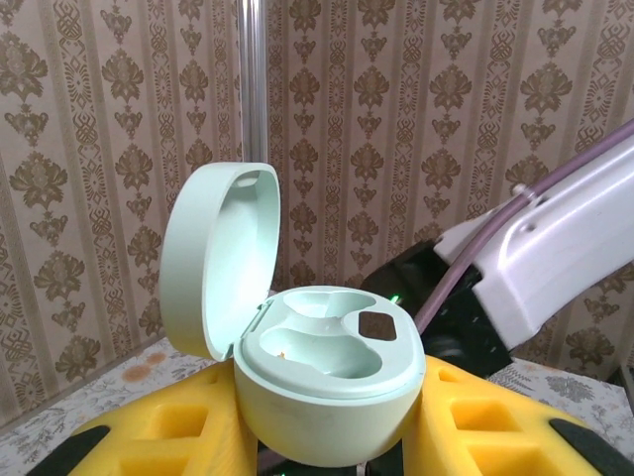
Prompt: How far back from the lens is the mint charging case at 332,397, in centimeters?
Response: 6.8 centimeters

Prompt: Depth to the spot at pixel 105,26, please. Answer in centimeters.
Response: 53.7 centimeters

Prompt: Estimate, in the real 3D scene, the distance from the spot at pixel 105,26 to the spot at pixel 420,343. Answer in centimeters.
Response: 64.2 centimeters

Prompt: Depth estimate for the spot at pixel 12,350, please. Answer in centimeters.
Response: 50.3 centimeters

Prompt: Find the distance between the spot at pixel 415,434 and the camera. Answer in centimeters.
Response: 7.7 centimeters

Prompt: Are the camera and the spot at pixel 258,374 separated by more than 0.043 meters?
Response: Yes

